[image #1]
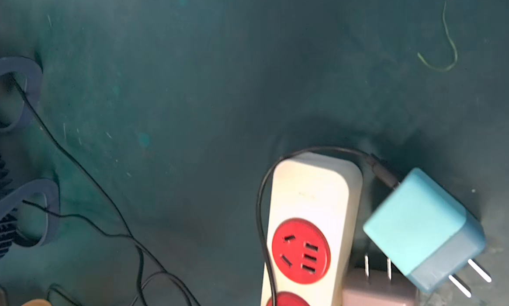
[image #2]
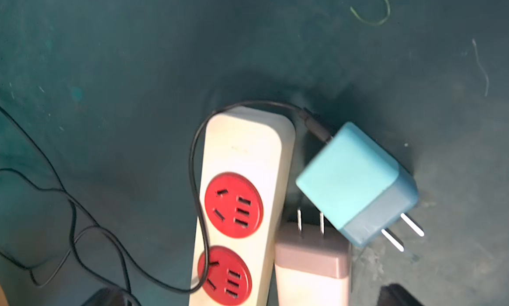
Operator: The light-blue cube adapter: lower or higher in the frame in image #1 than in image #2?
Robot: Lower.
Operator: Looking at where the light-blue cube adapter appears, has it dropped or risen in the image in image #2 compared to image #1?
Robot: Risen.
